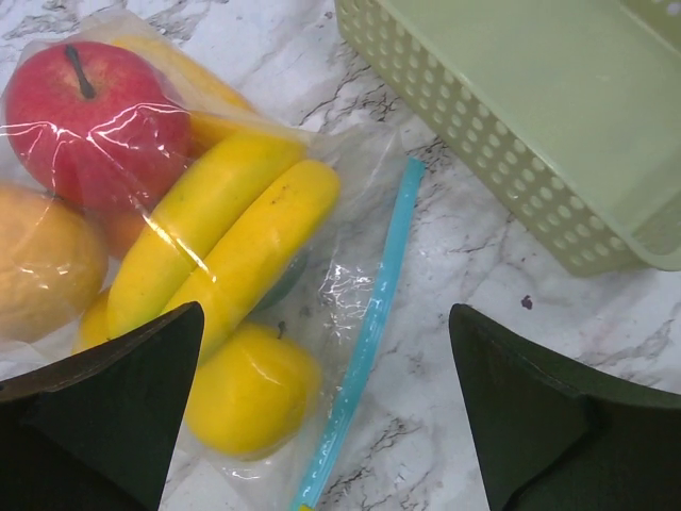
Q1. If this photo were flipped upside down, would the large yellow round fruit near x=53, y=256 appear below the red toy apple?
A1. no

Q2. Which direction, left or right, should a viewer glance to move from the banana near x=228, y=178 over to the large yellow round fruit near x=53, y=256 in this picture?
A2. left

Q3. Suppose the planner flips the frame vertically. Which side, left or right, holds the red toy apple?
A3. left

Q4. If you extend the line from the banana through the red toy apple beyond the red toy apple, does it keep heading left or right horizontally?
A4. left

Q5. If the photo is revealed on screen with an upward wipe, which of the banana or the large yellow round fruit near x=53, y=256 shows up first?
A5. the large yellow round fruit

